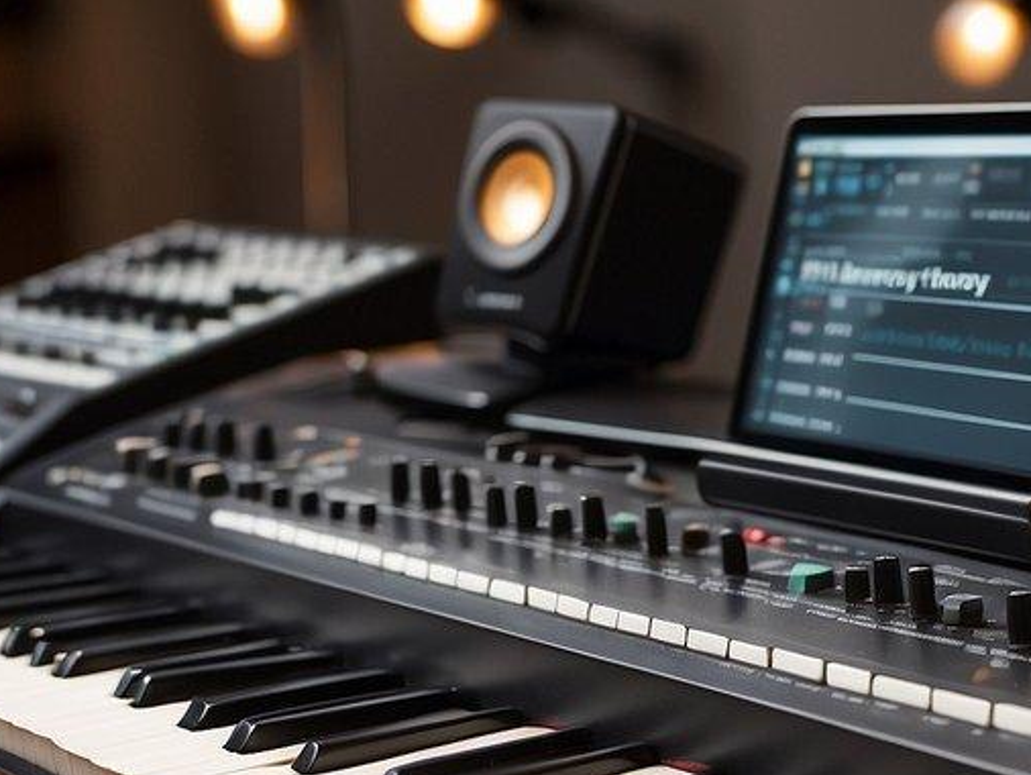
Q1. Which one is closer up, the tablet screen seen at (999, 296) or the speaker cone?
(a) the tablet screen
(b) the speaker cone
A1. (a)

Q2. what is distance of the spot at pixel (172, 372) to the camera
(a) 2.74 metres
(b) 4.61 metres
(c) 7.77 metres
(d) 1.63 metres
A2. (d)

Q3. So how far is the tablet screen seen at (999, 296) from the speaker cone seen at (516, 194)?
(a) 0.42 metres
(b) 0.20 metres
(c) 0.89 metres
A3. (a)

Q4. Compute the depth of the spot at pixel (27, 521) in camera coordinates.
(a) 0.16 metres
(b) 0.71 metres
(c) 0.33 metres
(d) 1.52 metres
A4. (d)

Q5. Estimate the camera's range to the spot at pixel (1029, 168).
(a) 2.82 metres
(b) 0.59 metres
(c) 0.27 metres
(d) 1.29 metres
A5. (d)

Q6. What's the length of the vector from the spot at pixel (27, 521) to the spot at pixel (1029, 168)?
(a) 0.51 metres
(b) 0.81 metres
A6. (a)

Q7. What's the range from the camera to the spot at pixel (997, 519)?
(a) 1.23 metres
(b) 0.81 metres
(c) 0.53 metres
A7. (a)

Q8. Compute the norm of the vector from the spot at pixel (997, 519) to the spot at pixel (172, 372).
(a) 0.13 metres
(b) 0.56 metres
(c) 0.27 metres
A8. (b)

